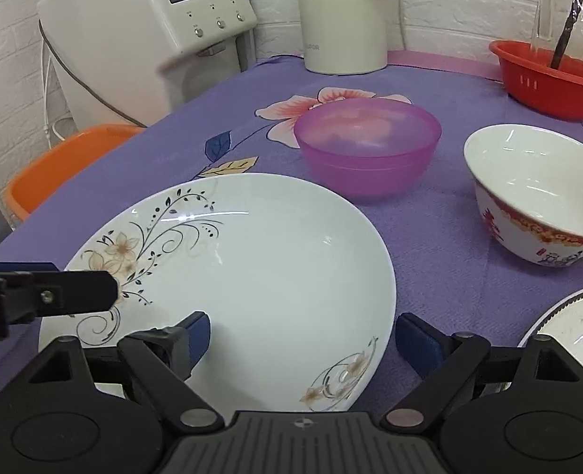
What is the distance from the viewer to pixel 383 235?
208 mm

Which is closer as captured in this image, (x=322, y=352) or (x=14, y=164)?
(x=322, y=352)

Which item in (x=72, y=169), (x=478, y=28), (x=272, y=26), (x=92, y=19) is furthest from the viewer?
(x=72, y=169)

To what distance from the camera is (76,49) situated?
1.794 ft

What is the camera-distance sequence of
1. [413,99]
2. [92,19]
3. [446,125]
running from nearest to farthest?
[446,125], [413,99], [92,19]

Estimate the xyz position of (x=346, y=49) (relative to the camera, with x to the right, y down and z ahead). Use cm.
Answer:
(7.6, -26.3, 44.2)

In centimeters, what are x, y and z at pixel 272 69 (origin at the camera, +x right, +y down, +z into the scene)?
(-3.3, -26.8, 52.0)

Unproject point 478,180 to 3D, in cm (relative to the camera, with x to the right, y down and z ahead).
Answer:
(9.3, -2.8, 15.6)

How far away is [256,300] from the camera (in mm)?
161

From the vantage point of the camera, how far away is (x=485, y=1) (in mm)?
390

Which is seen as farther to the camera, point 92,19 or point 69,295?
point 92,19

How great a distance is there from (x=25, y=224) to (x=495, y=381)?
1.249 feet

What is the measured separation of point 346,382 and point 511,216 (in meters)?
0.109

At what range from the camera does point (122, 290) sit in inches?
6.73

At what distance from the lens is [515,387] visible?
60 millimetres

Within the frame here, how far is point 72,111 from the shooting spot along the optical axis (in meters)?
0.706

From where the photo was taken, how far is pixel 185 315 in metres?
0.161

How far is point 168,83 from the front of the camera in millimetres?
527

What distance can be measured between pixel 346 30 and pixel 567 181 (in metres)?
0.365

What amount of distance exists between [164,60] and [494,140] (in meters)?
0.487

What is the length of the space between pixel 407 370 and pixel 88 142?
2.495 feet

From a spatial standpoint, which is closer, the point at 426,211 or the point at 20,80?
the point at 426,211

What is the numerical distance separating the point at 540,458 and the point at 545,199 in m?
0.205
